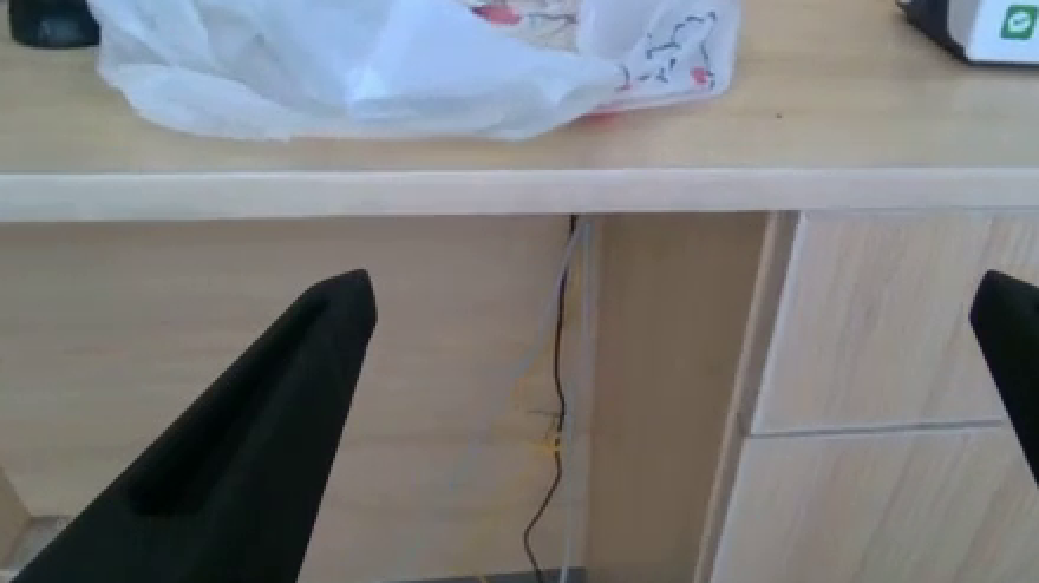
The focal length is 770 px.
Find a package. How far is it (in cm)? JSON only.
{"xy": [532, 5], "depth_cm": 38.3}
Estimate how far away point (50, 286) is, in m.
0.80
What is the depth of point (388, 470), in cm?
102.2
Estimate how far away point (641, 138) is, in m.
0.32
